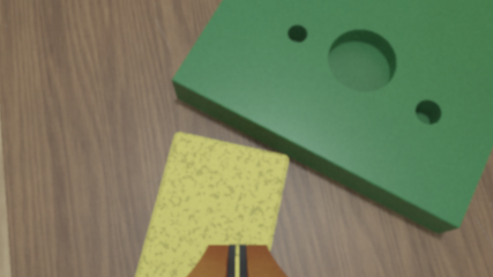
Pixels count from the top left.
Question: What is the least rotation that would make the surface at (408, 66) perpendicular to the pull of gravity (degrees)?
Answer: 0

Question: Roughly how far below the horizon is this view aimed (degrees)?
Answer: 72

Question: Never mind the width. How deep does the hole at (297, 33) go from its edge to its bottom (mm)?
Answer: 16

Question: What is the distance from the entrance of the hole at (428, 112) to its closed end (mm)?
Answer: 16

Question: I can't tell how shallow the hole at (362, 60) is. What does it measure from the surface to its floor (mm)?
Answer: 12

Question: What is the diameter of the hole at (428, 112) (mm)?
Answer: 14

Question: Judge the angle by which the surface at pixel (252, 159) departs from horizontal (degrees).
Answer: 0

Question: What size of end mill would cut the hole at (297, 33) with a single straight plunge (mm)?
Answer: 11

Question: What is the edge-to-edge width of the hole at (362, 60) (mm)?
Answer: 39

